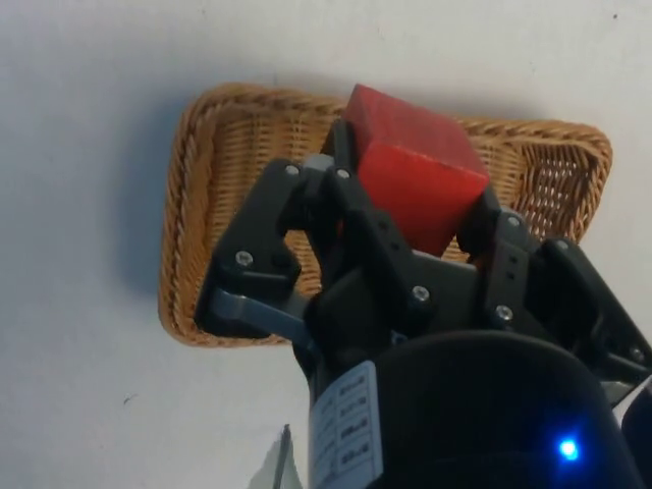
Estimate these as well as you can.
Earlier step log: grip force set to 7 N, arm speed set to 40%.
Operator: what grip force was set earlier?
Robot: 7 N
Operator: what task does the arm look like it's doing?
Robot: Moving a red block into or out of a basket
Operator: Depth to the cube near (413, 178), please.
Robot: Approximately 202 millimeters
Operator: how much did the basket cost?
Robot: Can't tell from the photo
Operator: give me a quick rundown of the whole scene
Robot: A black robot gripper is holding a red block above a tan wicker basket. The basket sits on a plain whitish surface, and a blue light is glowing on the gripper body.
